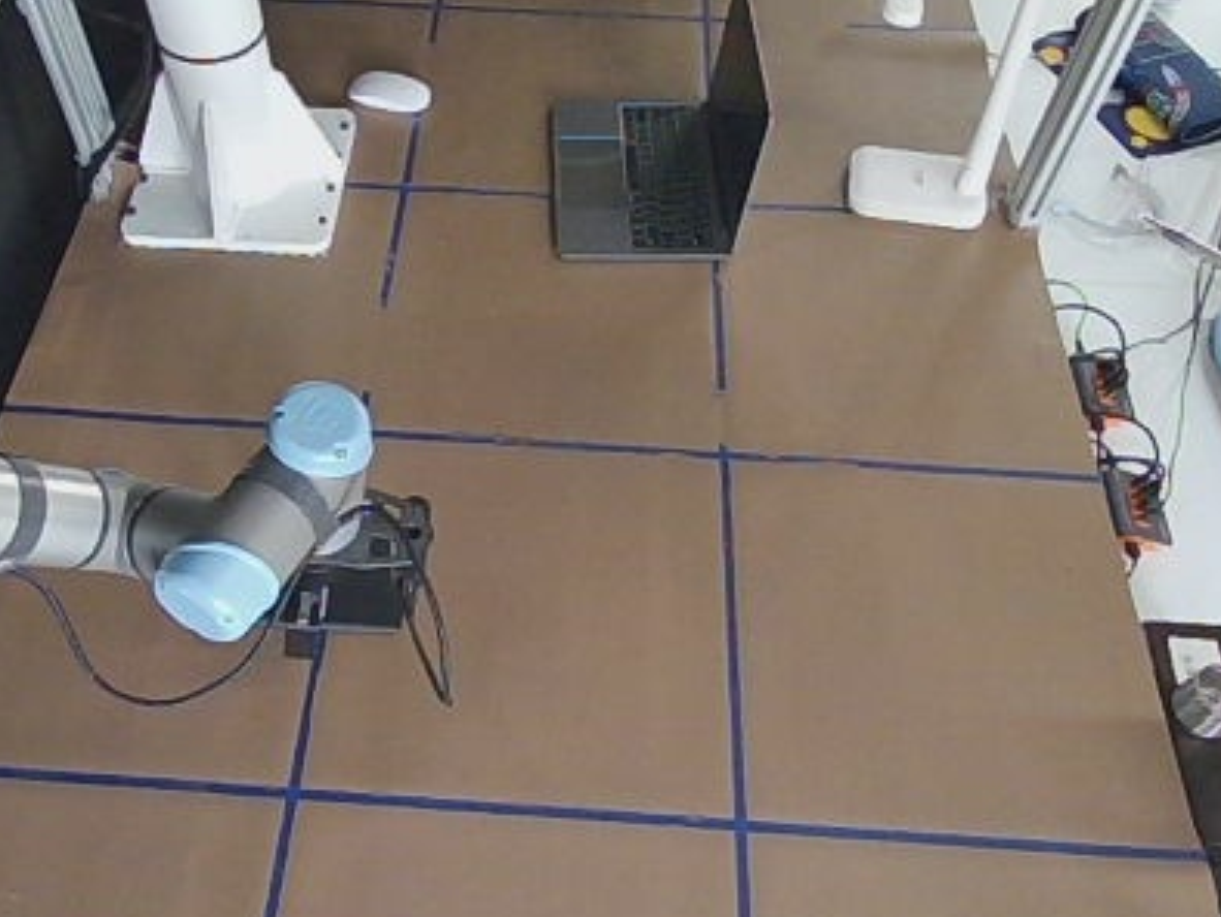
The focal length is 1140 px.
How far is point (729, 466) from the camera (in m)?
1.231
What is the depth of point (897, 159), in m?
1.475
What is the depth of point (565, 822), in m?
1.008
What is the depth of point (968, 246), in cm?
141.9
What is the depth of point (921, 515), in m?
1.198
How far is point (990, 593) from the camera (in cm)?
114.2
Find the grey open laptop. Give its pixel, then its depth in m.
(652, 181), 1.474 m
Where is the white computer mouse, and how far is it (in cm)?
(392, 91), 156.3 cm
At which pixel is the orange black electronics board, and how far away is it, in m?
(1132, 494), 1.290 m
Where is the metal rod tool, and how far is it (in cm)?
(1203, 249), 155.5 cm
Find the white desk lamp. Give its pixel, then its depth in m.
(900, 184), 1.454 m
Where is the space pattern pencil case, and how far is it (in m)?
(1163, 91), 1.727 m
